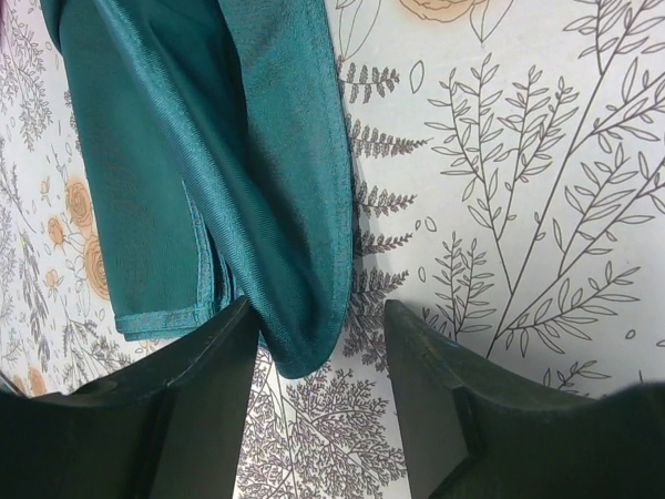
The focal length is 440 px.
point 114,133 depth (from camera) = 198 mm.
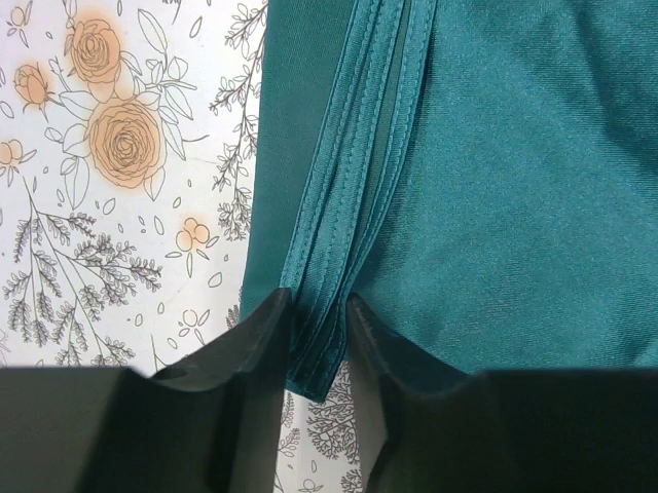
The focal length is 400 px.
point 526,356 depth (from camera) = 152 mm.
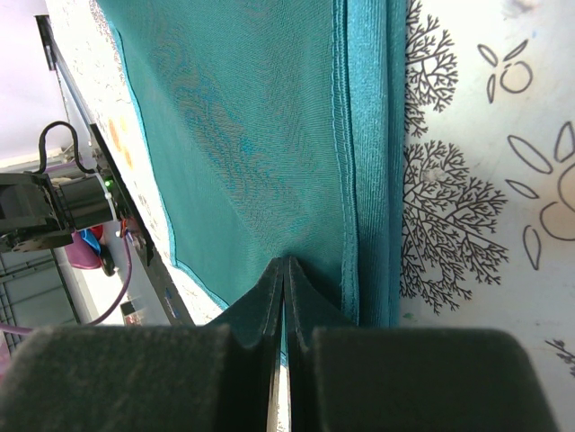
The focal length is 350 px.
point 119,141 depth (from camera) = 366 mm.
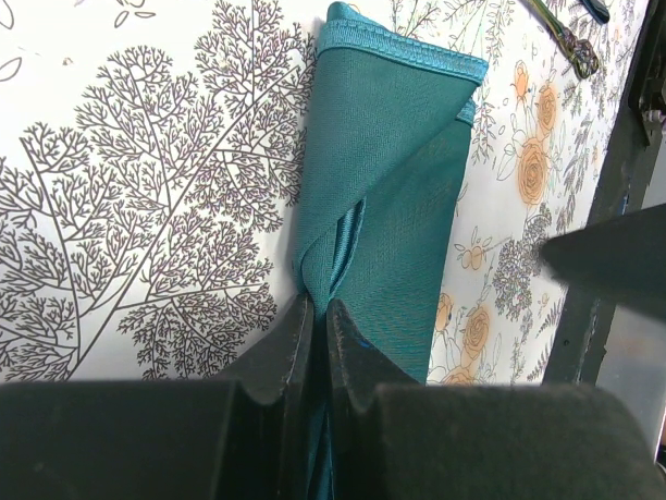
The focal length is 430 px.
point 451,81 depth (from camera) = 147 mm.
